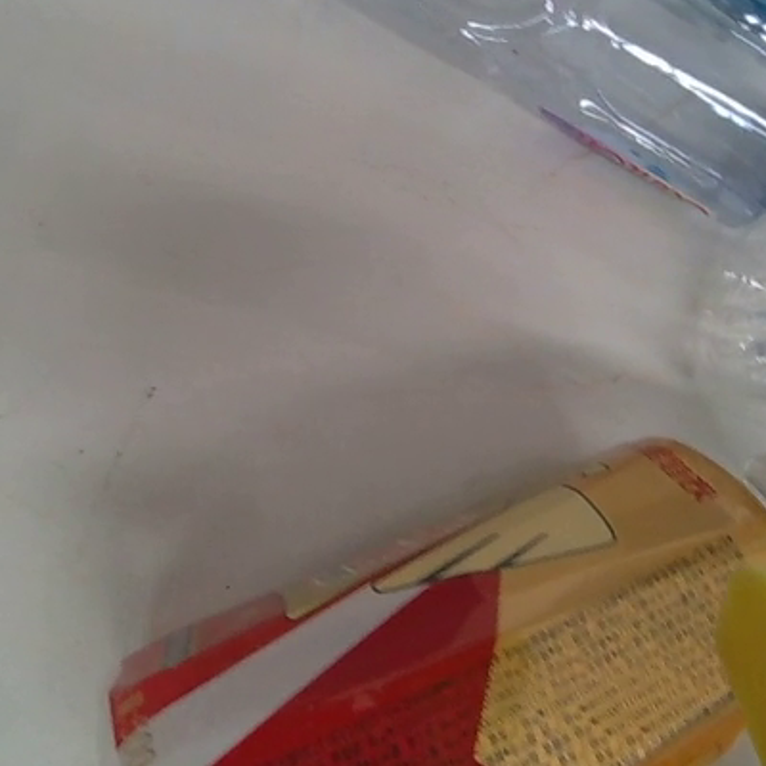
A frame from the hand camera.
How far does the red-and-gold bottle seen at column 523, row 632 sit to either side of the jaws?
A) left 0.034 meters
B) right 0.034 meters
Answer:
B)
In gripper-forward terms, how far away is the red-and-gold bottle seen at column 523, row 632 from the tips?
A) 0.031 meters
B) 0.015 meters
C) 0.063 meters
Answer:
A)
In the gripper frame, where vertically is the red-and-gold bottle seen at column 523, row 632 compared with the gripper's line of pointing?
A) up 0.039 meters
B) down 0.039 meters
Answer:
B)
